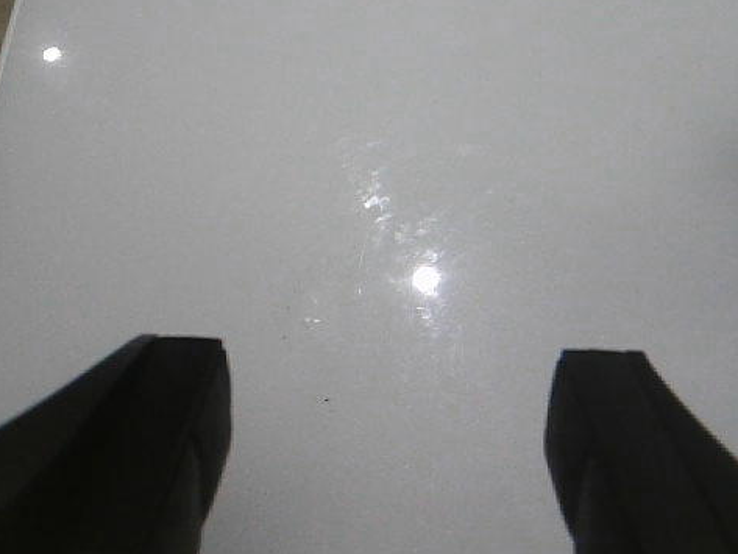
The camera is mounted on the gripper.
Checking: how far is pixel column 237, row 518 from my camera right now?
44.0 centimetres
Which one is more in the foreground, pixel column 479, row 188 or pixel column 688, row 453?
pixel column 688, row 453
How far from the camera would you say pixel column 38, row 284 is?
55.1 centimetres
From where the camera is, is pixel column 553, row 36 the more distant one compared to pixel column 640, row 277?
yep
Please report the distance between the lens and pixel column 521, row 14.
57.4 centimetres
